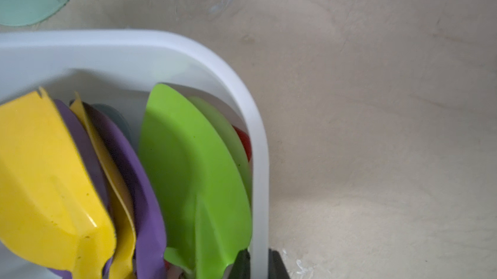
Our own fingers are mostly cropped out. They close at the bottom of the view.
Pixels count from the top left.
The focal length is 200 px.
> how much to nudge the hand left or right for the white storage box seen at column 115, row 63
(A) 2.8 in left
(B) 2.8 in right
A
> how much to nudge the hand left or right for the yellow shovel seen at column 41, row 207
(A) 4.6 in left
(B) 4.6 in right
A
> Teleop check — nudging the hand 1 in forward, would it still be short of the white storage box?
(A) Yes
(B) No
A
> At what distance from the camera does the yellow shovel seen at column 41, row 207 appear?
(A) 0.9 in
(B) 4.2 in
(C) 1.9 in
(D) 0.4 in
B
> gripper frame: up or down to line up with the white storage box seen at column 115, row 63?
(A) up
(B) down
A
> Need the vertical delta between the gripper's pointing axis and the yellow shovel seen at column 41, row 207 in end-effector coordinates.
0.6 in up.
